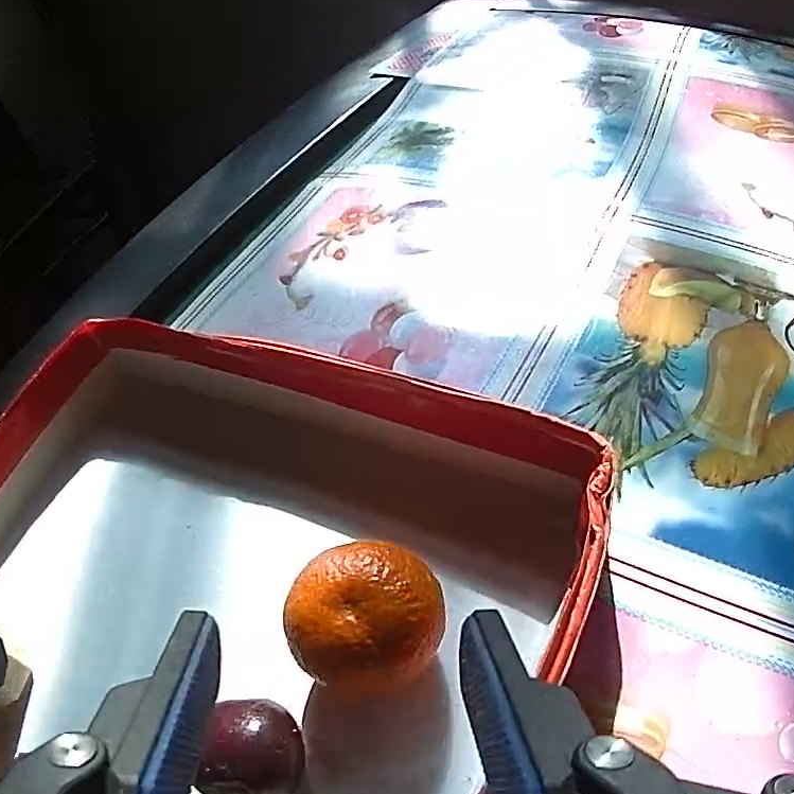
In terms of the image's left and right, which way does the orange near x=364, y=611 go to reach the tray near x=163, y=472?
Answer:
Left
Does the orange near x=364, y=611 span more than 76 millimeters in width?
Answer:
Nope
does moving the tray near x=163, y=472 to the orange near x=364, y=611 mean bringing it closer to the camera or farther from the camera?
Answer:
Closer
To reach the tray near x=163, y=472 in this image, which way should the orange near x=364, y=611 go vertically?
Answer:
Up
